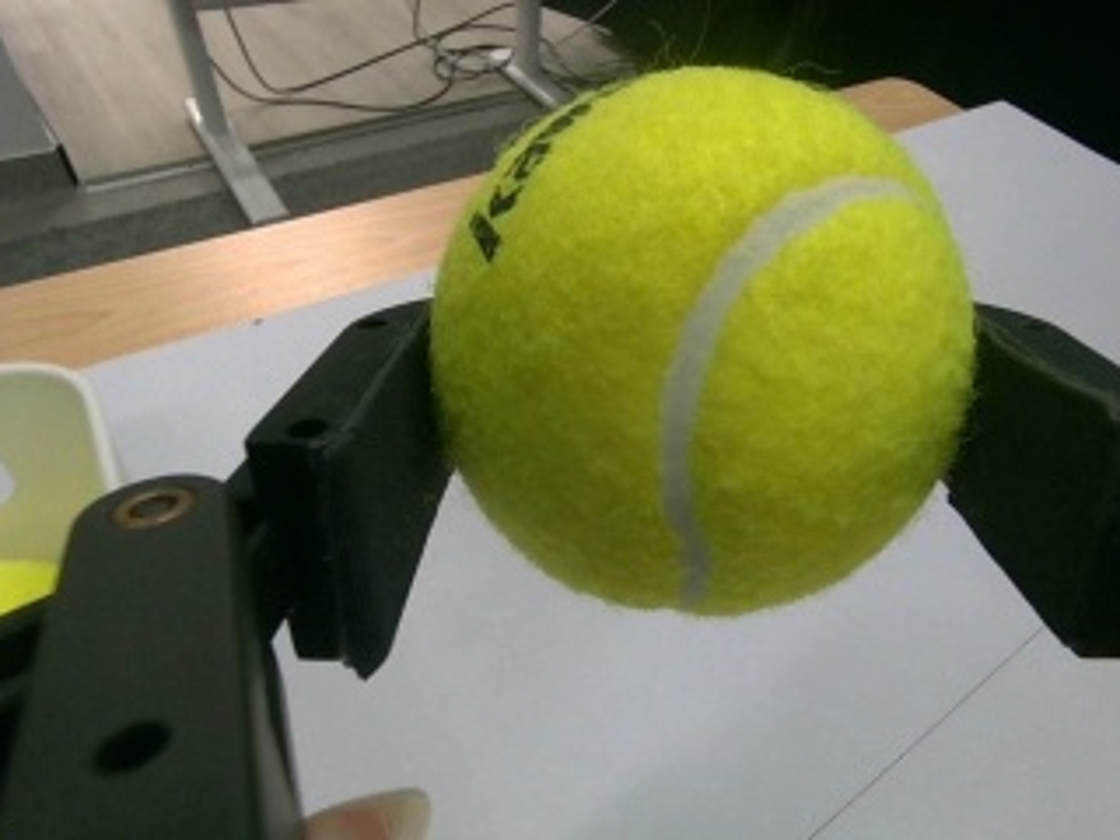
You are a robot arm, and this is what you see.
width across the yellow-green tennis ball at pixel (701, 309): 6.5 centimetres
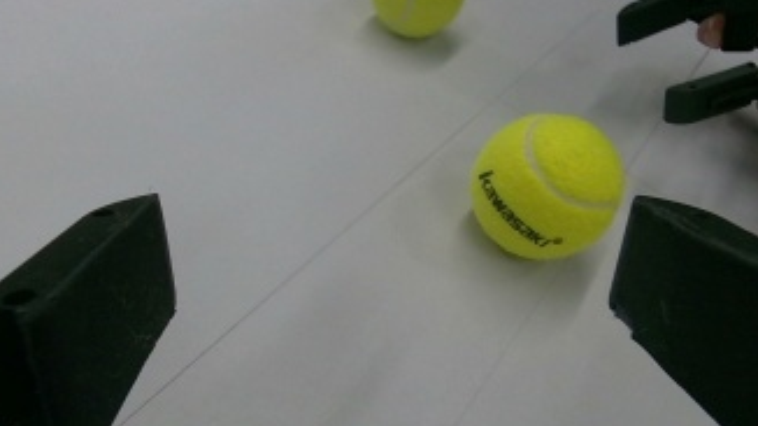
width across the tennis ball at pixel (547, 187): 6.1 centimetres
